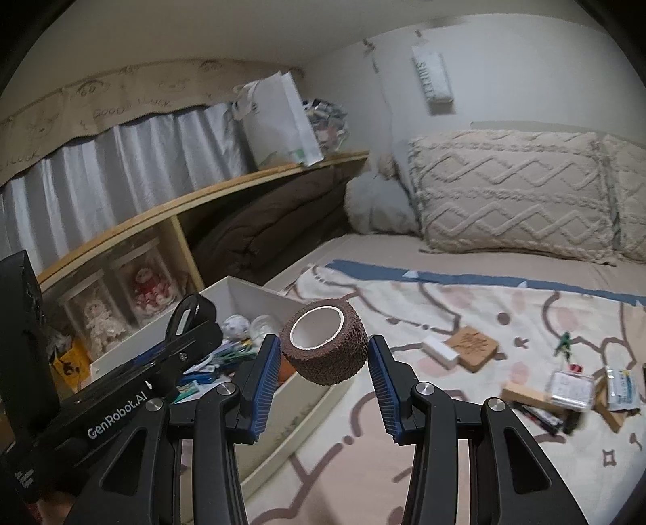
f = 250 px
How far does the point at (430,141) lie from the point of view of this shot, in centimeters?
It's 63.5 cm away.
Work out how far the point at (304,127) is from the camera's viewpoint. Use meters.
Roughly 0.772 m from the viewpoint.
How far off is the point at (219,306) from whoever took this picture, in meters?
It's roughly 0.429 m from the lens.
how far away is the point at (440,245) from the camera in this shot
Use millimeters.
680 mm from the camera.
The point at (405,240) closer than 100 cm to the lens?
yes
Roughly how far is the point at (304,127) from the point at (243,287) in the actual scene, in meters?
About 0.662 m apart.
